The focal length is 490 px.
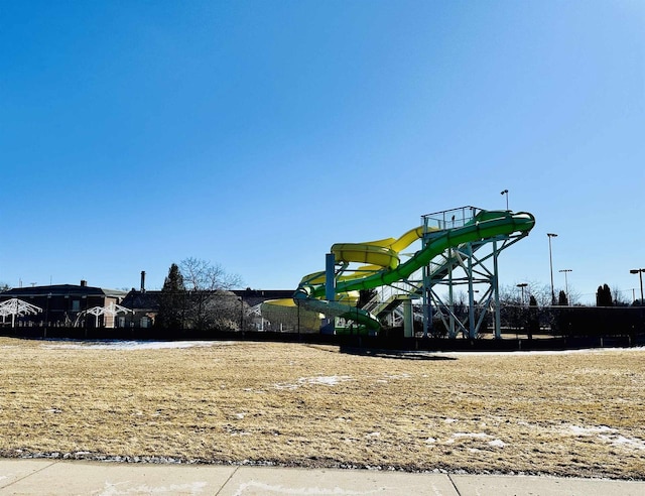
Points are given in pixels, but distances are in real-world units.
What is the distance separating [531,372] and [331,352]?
8.65 metres

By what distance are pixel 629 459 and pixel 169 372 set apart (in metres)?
10.8

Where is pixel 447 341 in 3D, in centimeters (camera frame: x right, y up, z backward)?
(599, -445, -2348)

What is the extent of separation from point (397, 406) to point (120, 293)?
216 feet

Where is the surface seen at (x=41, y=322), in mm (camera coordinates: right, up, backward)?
(-33468, -8833, -58656)

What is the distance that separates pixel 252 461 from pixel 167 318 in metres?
31.1

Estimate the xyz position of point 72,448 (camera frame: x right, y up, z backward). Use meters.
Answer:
(-2.94, -2.35, -5.77)

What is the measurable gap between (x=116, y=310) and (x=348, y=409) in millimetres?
45399

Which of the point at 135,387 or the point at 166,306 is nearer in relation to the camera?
the point at 135,387

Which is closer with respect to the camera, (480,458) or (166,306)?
(480,458)

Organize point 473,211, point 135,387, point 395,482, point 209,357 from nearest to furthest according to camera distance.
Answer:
point 395,482 < point 135,387 < point 209,357 < point 473,211

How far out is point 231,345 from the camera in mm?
23062

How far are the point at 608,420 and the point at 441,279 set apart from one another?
2323 centimetres

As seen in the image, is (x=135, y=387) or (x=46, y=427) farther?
(x=135, y=387)

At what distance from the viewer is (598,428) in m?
6.89

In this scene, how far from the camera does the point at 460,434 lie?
6.57m

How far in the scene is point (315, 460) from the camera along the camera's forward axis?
17.7ft

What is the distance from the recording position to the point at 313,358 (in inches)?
695

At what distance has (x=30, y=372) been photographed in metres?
12.8

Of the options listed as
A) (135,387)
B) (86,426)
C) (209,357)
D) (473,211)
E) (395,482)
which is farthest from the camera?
(473,211)

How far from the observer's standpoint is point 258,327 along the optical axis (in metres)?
41.1

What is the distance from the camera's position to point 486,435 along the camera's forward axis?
21.4ft

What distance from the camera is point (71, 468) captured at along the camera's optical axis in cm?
509
